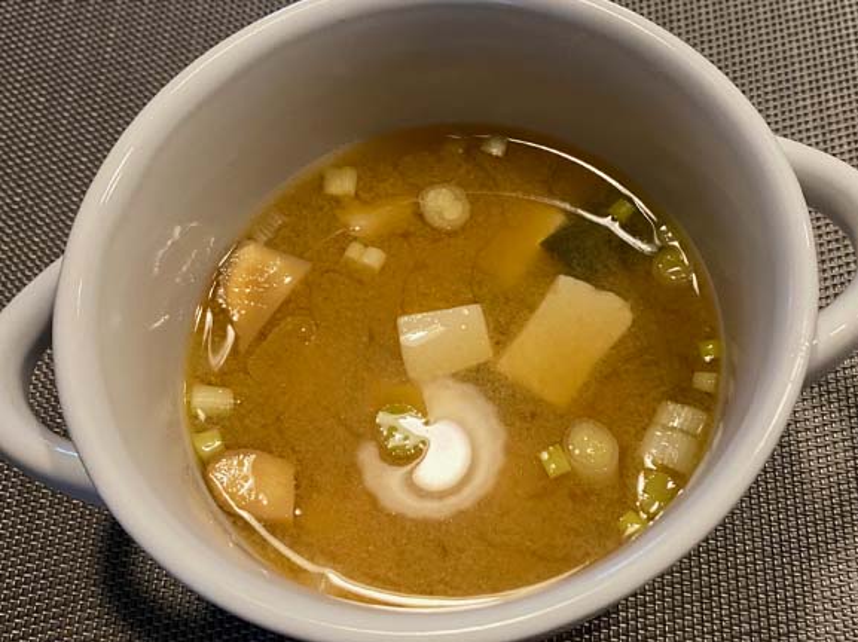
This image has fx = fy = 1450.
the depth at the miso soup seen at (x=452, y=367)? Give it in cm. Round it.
Depth: 27 centimeters.

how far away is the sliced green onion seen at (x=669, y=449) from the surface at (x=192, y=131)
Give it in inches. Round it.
4 inches

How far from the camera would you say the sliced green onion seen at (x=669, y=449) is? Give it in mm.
It's roughly 259 millimeters from the lens.

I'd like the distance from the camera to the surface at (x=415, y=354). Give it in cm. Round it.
That's 27 centimeters.

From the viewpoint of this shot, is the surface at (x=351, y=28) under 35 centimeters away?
Yes.

